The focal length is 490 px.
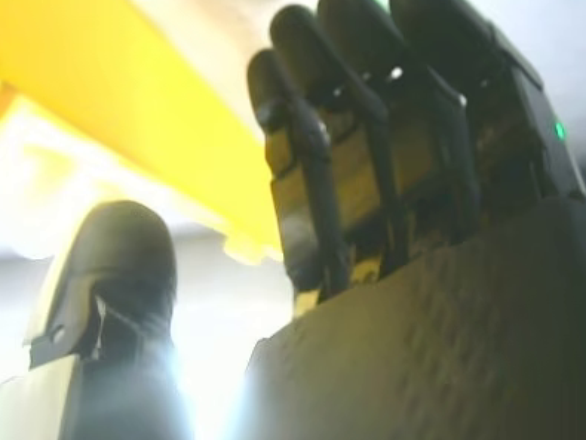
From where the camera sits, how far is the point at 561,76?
0.23 metres

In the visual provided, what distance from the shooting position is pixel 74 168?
0.26 m

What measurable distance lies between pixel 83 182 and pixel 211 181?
113mm

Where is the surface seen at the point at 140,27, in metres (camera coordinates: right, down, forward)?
(-0.041, -0.052, 0.135)

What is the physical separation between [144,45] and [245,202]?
8.5cm

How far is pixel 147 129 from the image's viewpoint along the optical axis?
146 millimetres

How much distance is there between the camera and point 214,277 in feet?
1.64

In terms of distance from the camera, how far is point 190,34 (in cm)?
20.7

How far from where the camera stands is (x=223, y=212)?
194mm

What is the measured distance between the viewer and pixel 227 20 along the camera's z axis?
19.8 cm

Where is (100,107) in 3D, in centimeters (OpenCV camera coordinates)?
(-4.9, -2.9, 12.9)

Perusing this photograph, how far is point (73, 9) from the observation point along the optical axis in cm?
11.5

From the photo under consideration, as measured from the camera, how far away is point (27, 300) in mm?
568

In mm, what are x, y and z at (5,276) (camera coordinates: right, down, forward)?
(-319, 62, 582)
